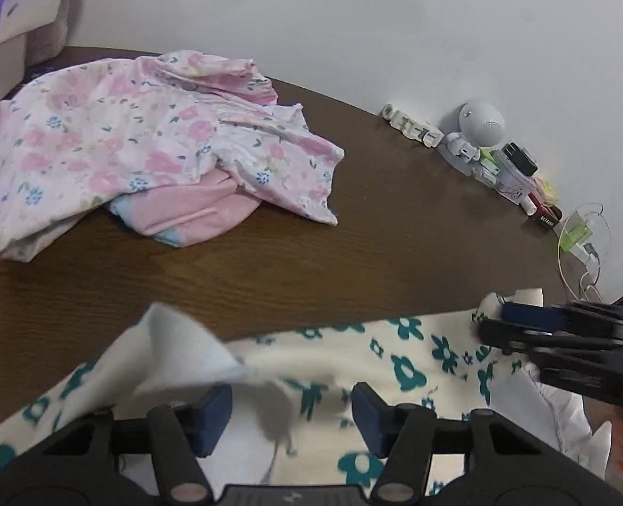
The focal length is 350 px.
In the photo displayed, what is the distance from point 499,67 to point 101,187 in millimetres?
624

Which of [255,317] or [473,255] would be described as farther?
[473,255]

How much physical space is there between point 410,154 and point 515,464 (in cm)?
48.8

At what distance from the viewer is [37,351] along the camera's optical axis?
12.7 cm

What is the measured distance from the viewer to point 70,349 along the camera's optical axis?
137 mm

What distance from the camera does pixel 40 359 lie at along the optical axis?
0.413 ft

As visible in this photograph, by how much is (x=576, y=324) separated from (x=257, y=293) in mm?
230

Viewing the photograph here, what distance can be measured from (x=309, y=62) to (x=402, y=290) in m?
0.37

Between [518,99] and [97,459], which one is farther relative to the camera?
[518,99]

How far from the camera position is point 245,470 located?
0.447 ft

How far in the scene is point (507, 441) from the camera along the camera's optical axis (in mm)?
76

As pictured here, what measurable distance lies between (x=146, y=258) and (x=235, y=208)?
2.72 inches

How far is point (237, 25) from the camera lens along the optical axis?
1.308 feet

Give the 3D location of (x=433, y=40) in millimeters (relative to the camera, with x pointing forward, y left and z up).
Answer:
(452, -190, 338)

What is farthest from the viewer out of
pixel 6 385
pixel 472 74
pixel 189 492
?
pixel 472 74

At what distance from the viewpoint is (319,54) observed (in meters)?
0.46

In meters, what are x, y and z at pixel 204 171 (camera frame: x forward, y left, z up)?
(0.199, 0.062, 0.050)

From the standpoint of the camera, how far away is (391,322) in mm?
236

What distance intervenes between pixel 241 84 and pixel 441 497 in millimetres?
286

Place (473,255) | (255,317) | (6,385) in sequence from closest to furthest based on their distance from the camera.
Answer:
(6,385) < (255,317) < (473,255)

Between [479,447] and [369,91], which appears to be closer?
[479,447]

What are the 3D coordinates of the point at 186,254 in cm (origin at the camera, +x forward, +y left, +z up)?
(20.5, 7.6, 0.0)

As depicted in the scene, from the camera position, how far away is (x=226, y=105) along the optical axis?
241 millimetres
